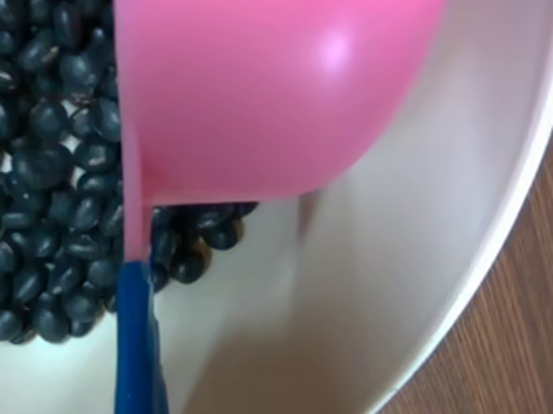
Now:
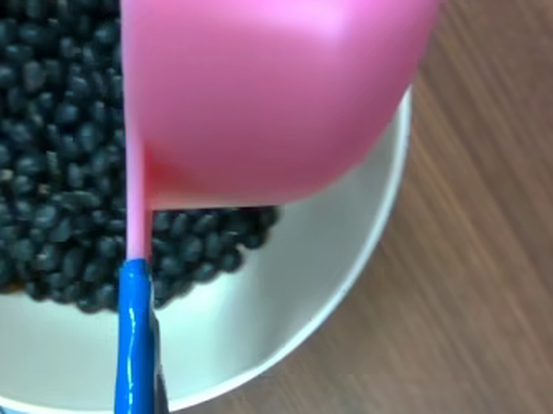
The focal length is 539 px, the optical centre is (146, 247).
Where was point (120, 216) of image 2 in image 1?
[19, 209]
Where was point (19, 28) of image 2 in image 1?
out of view
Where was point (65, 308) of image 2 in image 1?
out of view
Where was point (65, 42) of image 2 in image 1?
out of view
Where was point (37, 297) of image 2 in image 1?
out of view
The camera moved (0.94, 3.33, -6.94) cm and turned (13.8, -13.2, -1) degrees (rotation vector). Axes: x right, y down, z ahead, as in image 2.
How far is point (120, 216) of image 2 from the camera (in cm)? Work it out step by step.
Same point in image 1: (19, 209)
Lens distortion: small
Without the rotation = (19, 209) rotated by (-13.8, 13.2, 1) degrees = (145, 339)
Disparity in y = 339 - 216 = 123 px
Pixels from centre = 339 - 247 = 92 px
Depth = (focal length * move down - pixels from centre * move ahead) / disparity = (539 * 3.33 - 92 * (-6.94)) / 123 = (1794.87 - (-638.48)) / 123 = 2433.35 / 123 = 19.8 cm
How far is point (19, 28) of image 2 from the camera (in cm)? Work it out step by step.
Same point in image 1: out of view, so can't triangulate
Depth: about 18.2 cm
